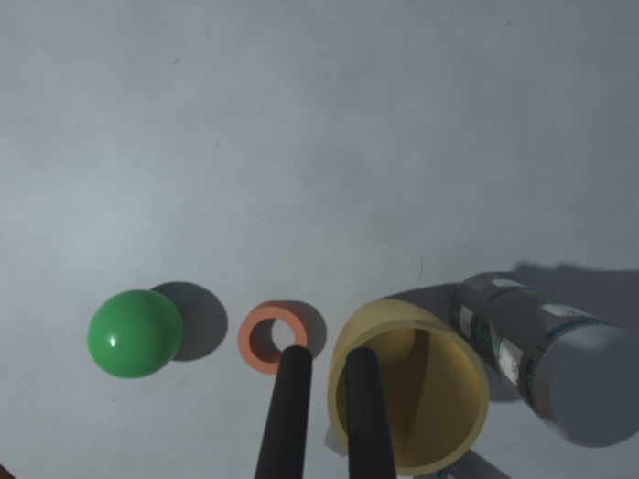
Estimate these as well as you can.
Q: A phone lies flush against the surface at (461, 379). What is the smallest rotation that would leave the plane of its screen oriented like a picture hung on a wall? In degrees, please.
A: 4 deg
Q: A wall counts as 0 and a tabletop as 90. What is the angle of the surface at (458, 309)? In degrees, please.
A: 0 deg
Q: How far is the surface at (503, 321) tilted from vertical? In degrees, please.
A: 0 deg
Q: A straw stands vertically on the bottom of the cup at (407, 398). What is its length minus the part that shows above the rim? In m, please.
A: 0.096 m
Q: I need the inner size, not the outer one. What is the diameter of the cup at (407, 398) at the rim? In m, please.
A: 0.072 m
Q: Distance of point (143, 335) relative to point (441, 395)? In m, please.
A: 0.184 m
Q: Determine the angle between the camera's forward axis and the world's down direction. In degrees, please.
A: 5 deg
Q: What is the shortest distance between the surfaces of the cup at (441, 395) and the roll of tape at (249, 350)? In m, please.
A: 0.023 m
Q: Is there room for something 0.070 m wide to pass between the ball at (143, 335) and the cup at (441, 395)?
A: Yep
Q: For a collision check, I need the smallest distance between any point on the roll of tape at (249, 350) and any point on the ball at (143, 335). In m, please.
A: 0.037 m
